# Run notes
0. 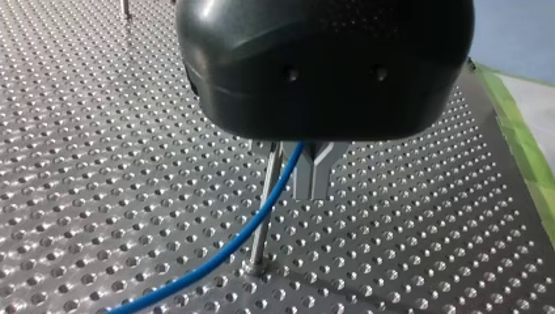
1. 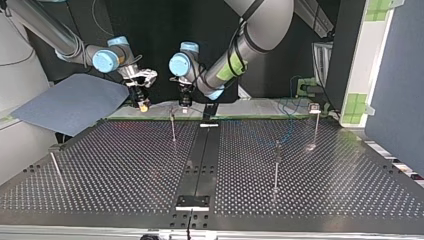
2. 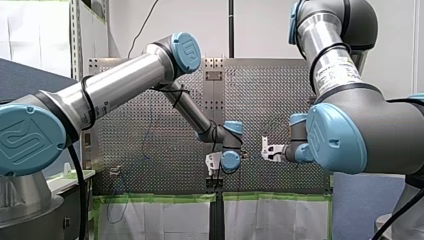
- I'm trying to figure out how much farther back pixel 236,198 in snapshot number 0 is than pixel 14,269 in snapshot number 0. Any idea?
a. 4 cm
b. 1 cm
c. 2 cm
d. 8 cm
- d
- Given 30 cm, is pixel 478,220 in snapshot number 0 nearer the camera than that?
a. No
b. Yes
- a
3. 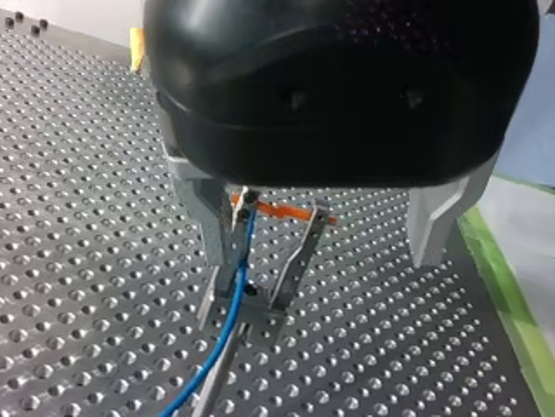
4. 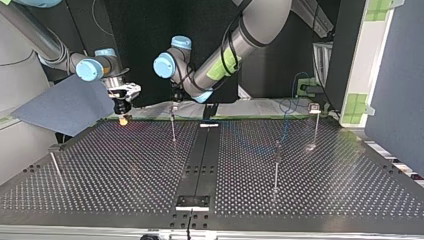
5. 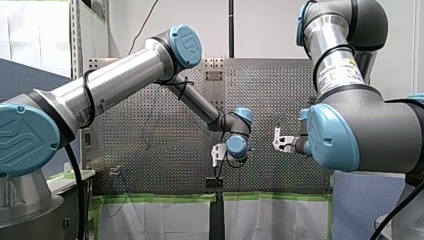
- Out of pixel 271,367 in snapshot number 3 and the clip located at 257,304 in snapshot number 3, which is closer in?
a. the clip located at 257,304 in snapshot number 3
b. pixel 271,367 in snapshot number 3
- a
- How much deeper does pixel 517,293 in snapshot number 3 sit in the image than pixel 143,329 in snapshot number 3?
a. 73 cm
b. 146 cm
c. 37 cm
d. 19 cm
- d
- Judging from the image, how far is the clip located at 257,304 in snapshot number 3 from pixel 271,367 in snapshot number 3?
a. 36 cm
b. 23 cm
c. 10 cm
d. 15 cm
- d
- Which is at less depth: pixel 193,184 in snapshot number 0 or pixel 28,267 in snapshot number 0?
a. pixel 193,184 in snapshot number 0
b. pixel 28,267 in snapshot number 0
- b
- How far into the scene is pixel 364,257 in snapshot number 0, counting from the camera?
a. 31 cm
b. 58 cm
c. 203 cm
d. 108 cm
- a
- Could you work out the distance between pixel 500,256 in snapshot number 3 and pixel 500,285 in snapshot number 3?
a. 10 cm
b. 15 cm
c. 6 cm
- c
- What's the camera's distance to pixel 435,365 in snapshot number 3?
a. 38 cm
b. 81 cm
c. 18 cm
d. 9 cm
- a
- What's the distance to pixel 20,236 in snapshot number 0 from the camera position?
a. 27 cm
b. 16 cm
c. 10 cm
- a
